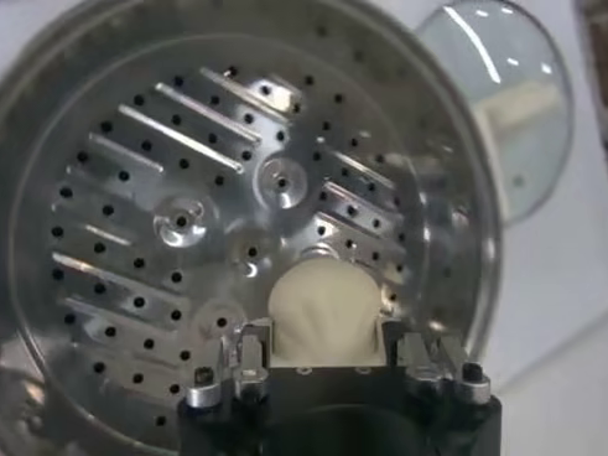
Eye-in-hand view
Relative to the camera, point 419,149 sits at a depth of 30.1 centimetres.
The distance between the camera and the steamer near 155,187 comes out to 25.7 centimetres.
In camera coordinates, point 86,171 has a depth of 24.3 centimetres.
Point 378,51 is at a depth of 24.9 centimetres.
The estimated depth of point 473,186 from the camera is 26.5 centimetres.
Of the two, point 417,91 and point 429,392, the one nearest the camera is point 429,392.
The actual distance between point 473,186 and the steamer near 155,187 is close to 20.4 centimetres.
